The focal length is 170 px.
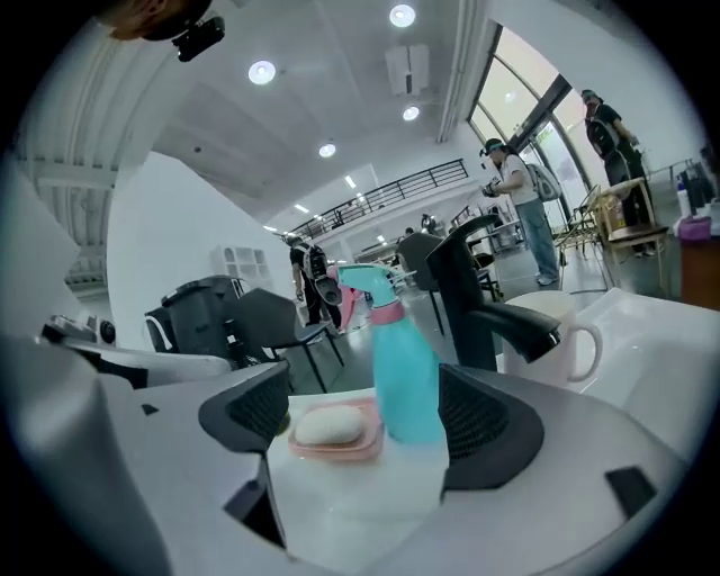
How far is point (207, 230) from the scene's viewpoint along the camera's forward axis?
2091mm

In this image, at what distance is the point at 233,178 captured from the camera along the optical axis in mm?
4389

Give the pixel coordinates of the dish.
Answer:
[368,446]

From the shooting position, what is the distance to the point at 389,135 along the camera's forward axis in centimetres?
463.5

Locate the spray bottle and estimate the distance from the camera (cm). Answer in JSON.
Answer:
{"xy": [404, 371], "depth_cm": 14.4}

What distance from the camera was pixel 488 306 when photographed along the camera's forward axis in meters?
0.116

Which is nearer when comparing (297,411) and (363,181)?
(297,411)

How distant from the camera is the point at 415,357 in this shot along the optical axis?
0.146m

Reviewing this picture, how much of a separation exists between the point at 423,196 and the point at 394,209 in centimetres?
108.3

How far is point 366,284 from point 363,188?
6910 millimetres

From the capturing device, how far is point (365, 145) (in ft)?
16.086

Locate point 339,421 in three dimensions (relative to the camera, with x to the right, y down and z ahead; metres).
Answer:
(-0.027, 0.173, 0.180)

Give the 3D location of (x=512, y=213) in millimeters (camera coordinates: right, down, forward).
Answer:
(4108, -1938, 3481)

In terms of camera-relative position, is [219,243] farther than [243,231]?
No

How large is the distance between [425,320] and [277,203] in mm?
7312

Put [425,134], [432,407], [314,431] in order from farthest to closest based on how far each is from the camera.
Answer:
[425,134], [314,431], [432,407]

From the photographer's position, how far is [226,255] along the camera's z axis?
7.188 feet

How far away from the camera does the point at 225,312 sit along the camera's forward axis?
3.256 feet

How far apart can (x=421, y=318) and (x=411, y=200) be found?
4.702 m
